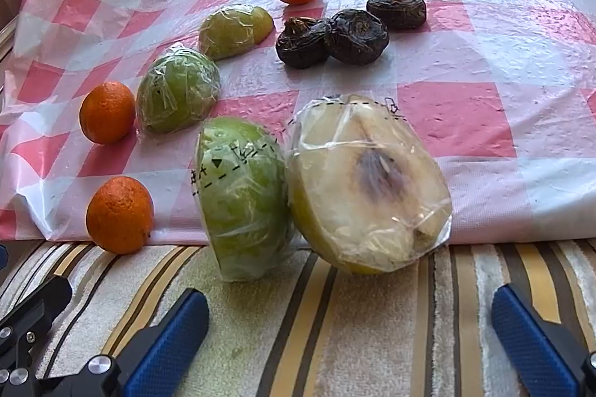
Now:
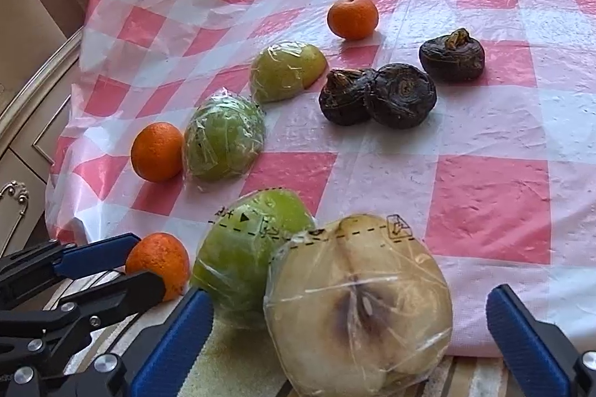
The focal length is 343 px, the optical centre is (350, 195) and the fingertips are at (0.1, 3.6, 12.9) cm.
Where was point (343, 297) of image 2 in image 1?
[363, 154]
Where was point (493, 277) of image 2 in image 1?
[470, 171]
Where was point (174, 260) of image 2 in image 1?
[141, 200]
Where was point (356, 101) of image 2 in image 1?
[316, 42]
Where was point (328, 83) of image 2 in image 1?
[285, 31]
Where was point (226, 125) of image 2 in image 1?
[186, 71]
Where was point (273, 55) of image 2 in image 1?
[225, 14]
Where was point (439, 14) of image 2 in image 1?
out of view
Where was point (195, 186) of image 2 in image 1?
[149, 140]
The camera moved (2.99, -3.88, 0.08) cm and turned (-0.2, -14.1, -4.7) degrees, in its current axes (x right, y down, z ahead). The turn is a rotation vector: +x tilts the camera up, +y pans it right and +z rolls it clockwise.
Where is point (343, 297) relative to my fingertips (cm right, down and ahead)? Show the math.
Same point in image 1: (363, 154)
Lens distortion: small
Without the rotation = (363, 154) rotated by (0.2, 14.1, 4.7) degrees = (454, 156)
Parallax in y = 156 - 297 = -141 px
Pixels from centre = 156 - 195 = -39 px
Depth = (focal length · move down - pixels from centre · move ahead) / parallax = (343 · (-3.88) - (-39) · 0.08) / (-141) = (-1330.84 - (-3.12)) / (-141) = -1327.72 / (-141) = 9.4 cm
Right of the camera = (x - centre x) · depth / focal length = (343 - 350) · 9.4 / 343 = -0.2 cm
Down from the camera = (y - centre y) · depth / focal length = (297 - 195) · 9.4 / 343 = 2.8 cm
Offset = (right, down, depth) - fingertips = (-0.2, 2.8, 9.4) - (0.1, 3.6, 12.9) = (-0.3, -0.8, -3.5) cm
Between the fingers? maybe
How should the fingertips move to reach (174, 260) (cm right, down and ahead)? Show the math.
Same point in image 1: (141, 200)
Lens distortion: too large to triangulate
Estimated depth ≈ 16.0 cm
Right of the camera ≈ -9.2 cm
Down from the camera ≈ 3.4 cm
Offset = (right, down, depth) - fingertips = (-9.2, 3.4, 16.0) - (0.1, 3.6, 12.9) = (-9.3, -0.2, 3.1) cm
Between the fingers? no
